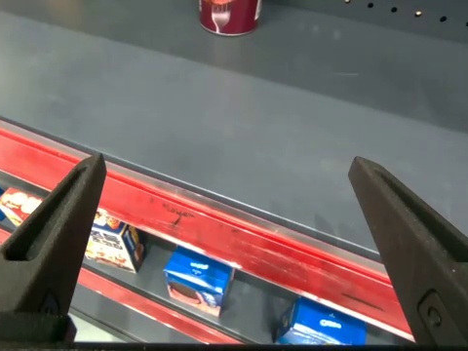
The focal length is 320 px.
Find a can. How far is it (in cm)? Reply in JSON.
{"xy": [229, 16], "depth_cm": 33.0}
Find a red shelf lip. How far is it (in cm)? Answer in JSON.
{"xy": [313, 268], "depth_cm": 22.9}
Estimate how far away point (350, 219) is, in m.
0.229
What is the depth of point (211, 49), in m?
0.346
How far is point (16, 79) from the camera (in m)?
0.312
